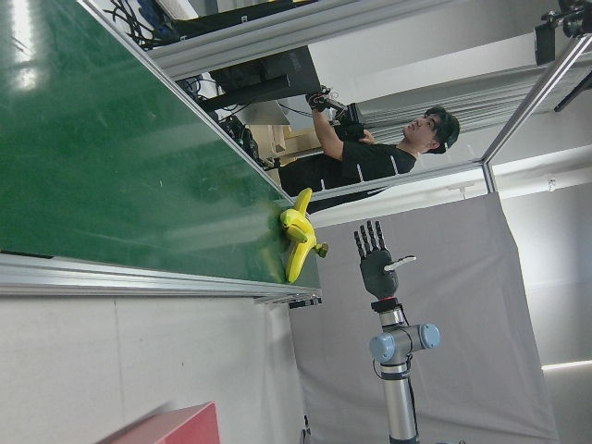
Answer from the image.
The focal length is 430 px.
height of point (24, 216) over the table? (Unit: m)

Its height is 0.000 m.

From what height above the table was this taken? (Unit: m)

The camera is at 0.231 m.

